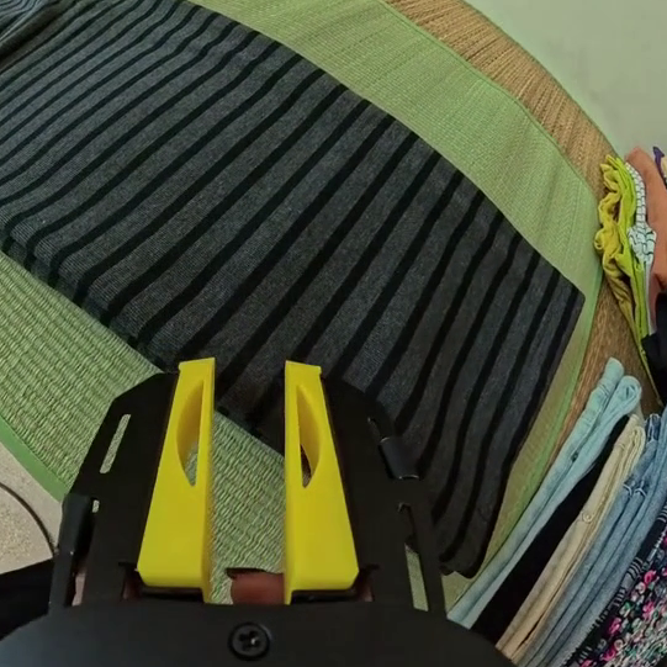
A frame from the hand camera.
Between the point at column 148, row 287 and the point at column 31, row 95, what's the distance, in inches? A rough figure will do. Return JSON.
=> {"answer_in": 9}
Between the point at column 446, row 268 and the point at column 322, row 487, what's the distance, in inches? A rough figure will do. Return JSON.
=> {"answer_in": 8}
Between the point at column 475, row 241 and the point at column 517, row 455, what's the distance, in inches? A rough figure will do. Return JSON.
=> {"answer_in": 7}
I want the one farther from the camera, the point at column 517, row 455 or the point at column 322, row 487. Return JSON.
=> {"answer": "point at column 517, row 455"}
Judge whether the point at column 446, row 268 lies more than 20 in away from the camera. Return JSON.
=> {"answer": false}
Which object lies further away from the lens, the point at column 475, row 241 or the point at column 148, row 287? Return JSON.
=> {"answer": "point at column 475, row 241"}
